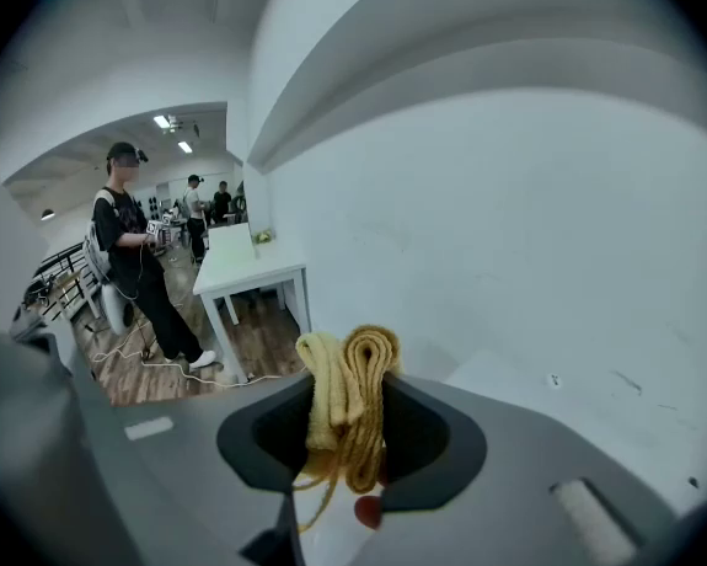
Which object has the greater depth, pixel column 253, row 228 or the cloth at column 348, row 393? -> pixel column 253, row 228
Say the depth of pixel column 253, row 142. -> 93.2cm
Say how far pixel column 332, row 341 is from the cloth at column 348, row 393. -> 3.0cm
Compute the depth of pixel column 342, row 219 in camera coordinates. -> 61.6cm
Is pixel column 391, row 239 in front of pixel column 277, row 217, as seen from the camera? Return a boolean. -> true
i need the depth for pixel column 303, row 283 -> 112.0cm
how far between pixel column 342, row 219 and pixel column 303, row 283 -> 61.3cm
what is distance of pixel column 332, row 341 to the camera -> 10.3cm
